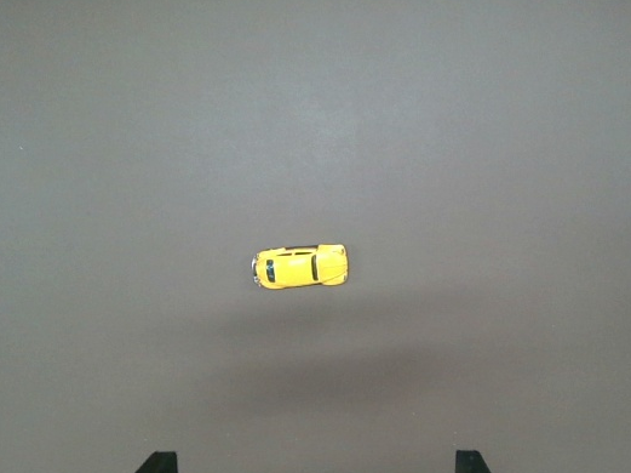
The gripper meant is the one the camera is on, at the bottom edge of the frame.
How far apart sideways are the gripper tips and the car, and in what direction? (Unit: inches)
left by 2.6 in
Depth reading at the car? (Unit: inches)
21.0 in
